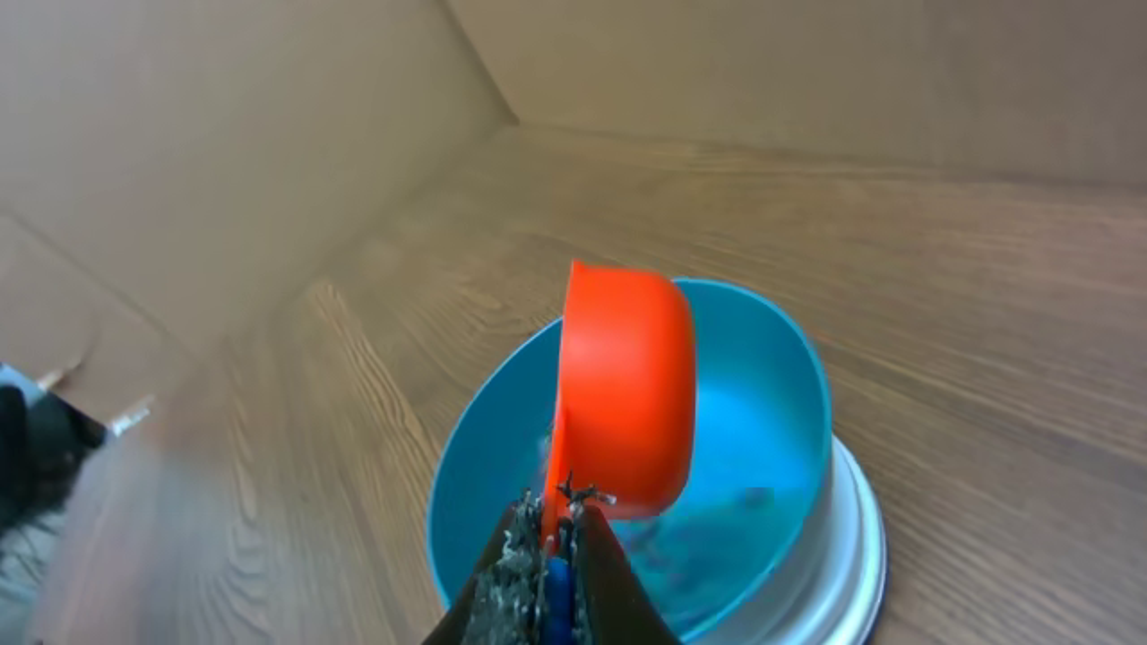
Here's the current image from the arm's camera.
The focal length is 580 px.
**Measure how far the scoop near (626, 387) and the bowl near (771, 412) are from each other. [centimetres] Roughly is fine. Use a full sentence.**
Between the scoop near (626, 387) and the bowl near (771, 412), the distance is 16 cm.

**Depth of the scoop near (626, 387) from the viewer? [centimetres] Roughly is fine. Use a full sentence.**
The distance from the camera to the scoop near (626, 387) is 12 cm.

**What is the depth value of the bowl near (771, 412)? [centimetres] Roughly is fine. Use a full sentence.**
From the viewpoint of this photo, the bowl near (771, 412) is 26 cm away.

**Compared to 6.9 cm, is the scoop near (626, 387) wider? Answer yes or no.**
no

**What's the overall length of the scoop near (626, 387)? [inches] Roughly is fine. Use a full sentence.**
From one end to the other, the scoop near (626, 387) is roughly 2 in.

